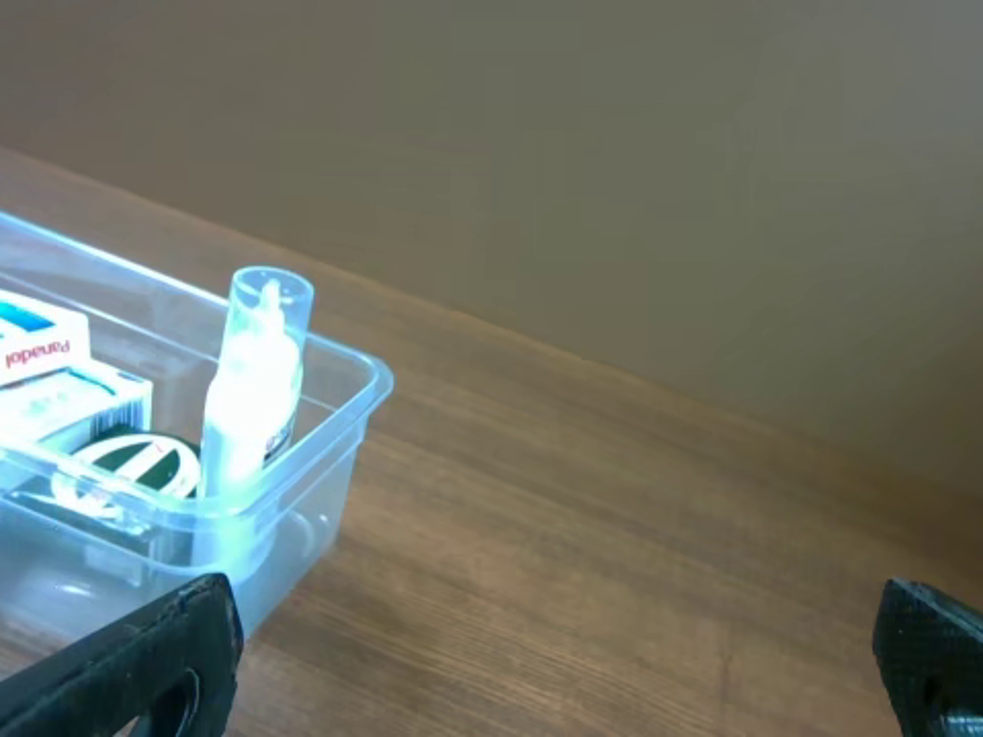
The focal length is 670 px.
jaw tips to the container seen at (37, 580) forward along the approach axis - 13.8 centimeters
the container side-to-side offset from the gripper axis - 22.4 centimeters to the left
